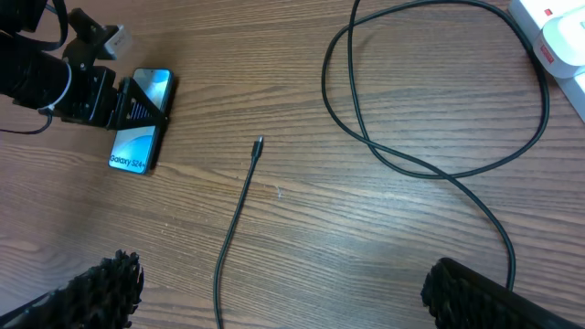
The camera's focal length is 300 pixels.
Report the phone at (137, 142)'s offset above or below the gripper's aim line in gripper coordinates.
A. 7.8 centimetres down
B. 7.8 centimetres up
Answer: A
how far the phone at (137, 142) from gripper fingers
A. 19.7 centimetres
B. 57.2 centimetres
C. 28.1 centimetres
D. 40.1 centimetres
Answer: D
